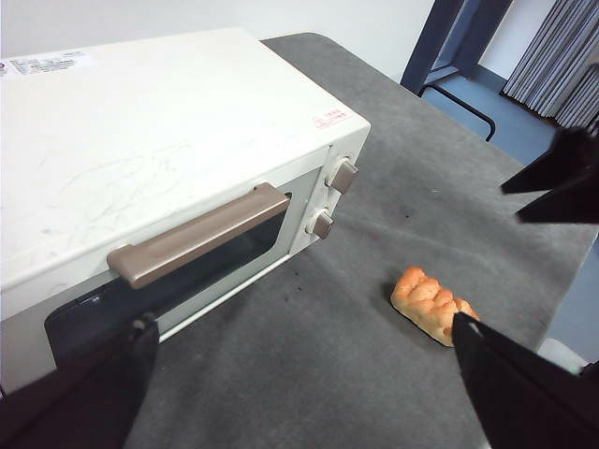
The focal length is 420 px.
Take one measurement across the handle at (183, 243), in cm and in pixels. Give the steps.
Physical size ≈ 13.2 cm
Edges: (119, 272), (287, 197)
Size in pixels = √((287 - 119)² + (272 - 197)²) = 184 px
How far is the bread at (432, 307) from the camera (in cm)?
51.1
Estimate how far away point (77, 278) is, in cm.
25.1
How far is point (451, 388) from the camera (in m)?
0.479
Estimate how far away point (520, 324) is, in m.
0.577
